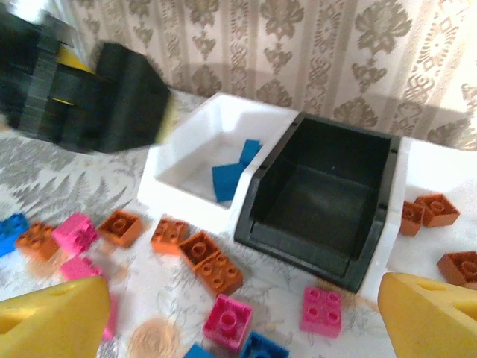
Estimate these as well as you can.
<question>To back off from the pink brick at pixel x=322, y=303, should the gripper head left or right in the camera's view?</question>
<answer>Left</answer>
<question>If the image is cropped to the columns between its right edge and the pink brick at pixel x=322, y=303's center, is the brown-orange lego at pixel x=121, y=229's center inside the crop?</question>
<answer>No</answer>
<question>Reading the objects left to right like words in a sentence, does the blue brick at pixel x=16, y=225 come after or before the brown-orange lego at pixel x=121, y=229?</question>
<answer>Before</answer>
